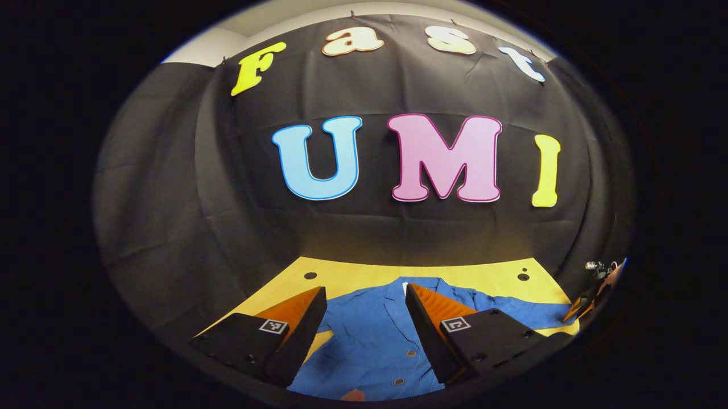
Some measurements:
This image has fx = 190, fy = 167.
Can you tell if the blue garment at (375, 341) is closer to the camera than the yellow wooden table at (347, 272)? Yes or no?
Yes.

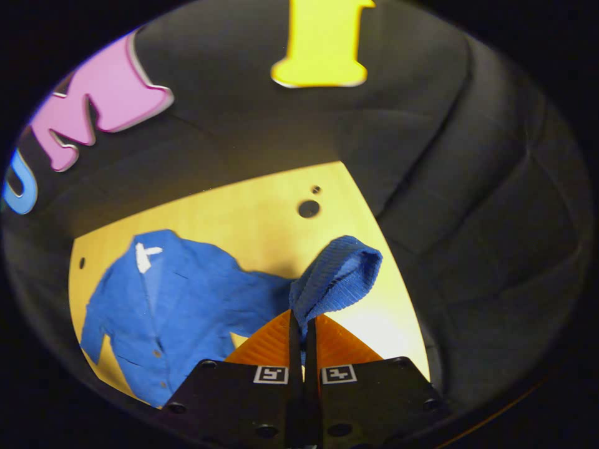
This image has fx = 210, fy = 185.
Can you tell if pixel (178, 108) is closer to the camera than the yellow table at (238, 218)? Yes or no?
Yes.

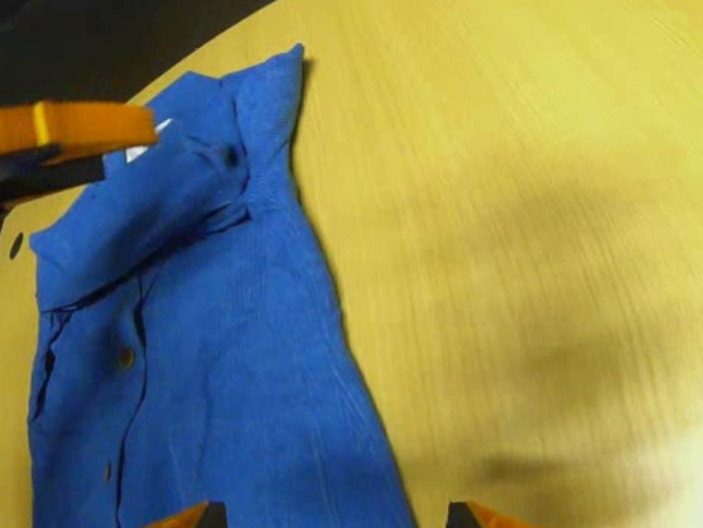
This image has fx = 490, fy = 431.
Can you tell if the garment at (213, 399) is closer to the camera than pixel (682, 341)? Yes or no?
No.

